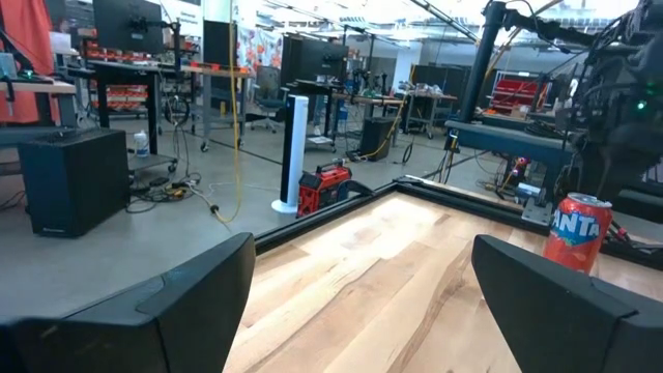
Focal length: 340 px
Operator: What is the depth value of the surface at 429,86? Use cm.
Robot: 501.3 cm
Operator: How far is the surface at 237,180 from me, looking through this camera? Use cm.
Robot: 315.1 cm
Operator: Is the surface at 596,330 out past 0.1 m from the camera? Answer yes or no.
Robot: No
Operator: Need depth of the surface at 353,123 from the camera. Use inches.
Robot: 207.9 in
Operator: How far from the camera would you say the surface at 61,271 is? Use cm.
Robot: 162.4 cm
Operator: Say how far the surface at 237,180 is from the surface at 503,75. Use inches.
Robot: 150.1 in
